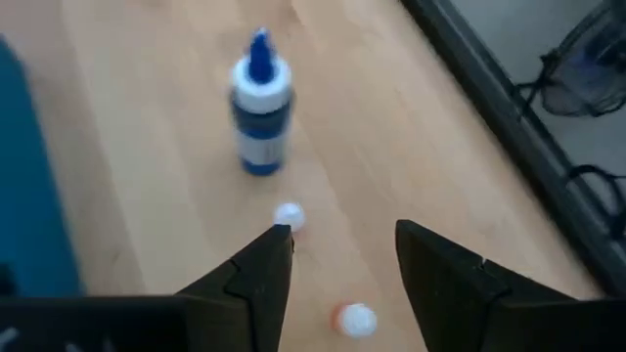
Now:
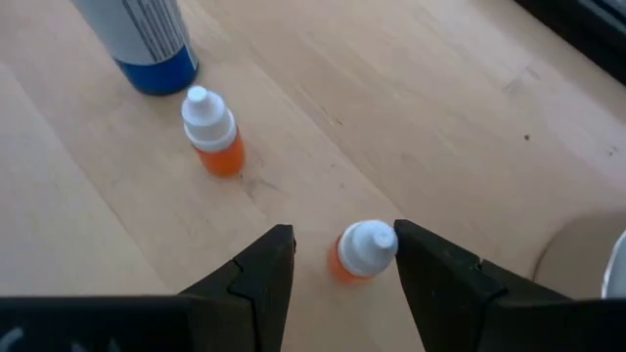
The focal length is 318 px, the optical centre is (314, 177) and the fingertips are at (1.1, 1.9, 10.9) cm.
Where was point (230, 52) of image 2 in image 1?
[307, 150]
